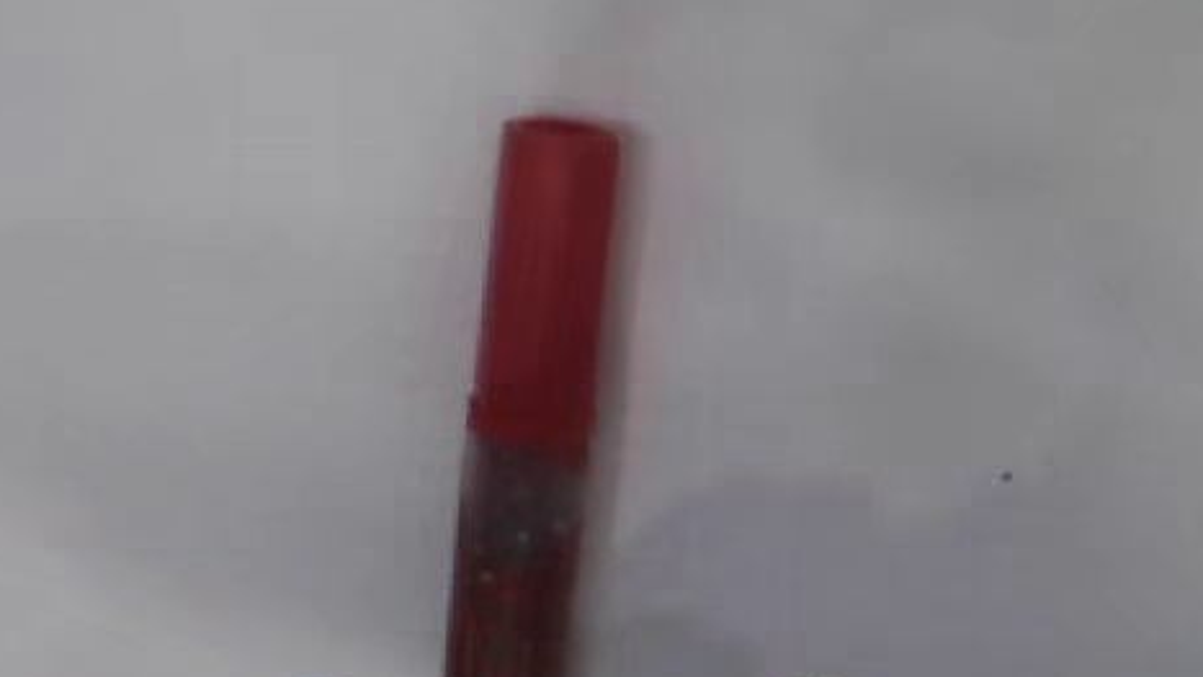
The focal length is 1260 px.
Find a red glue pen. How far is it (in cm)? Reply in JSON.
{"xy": [555, 191], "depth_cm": 12.3}
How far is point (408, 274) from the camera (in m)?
0.138
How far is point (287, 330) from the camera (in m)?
0.142
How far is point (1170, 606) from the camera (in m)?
0.140
